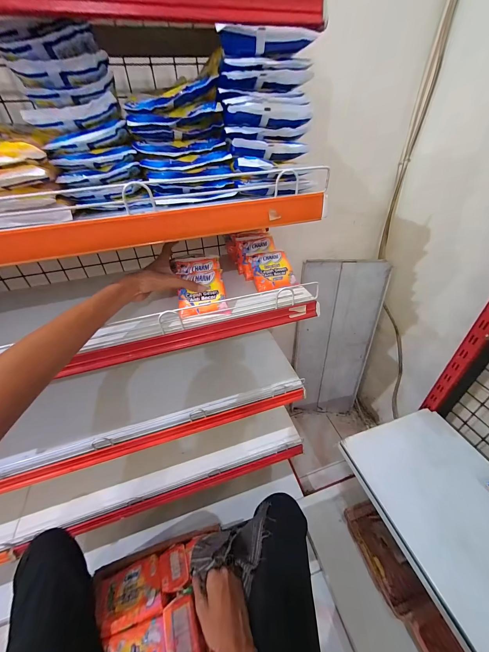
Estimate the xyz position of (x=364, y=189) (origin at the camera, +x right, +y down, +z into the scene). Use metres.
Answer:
(0.429, -0.489, 0.871)

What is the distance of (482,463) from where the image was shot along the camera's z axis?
651 millimetres

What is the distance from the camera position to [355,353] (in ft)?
3.609

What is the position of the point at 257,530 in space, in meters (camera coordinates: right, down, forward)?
(0.028, 0.444, 0.528)

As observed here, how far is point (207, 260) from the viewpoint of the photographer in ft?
1.857

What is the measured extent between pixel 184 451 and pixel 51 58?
91.7cm

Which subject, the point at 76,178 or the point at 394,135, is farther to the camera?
the point at 394,135

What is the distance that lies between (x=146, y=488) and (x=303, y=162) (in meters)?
1.105

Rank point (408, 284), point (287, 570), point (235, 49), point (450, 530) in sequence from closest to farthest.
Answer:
point (235, 49) < point (287, 570) < point (450, 530) < point (408, 284)

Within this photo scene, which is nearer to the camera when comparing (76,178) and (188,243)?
(76,178)

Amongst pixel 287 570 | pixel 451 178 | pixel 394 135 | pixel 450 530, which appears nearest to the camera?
pixel 287 570

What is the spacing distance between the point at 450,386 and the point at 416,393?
0.305 m

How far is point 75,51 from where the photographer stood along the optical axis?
319 millimetres

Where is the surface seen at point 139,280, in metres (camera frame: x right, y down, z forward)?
(-0.194, -0.084, 0.451)

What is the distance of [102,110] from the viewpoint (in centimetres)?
34.8

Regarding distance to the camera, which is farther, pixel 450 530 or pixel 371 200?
pixel 371 200

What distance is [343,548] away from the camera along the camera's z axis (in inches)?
32.95

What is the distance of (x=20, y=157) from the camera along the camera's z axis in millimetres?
320

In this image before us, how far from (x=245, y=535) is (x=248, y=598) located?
0.096 metres

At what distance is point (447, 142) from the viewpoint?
0.687m

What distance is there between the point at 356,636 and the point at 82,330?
1.132 metres

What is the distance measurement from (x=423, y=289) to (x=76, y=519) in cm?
128.5

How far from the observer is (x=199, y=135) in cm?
39.1
